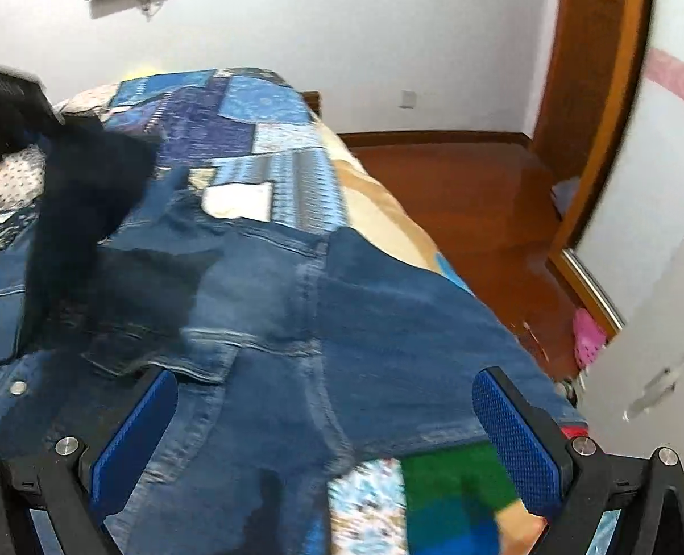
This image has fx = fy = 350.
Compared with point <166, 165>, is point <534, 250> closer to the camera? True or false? False
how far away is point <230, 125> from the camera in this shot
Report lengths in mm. 625
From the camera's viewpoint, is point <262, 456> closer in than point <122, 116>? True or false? True
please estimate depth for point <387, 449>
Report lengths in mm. 203
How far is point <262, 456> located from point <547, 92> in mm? 2162
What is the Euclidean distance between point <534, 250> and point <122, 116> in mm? 1376
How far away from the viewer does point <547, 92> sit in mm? 1543
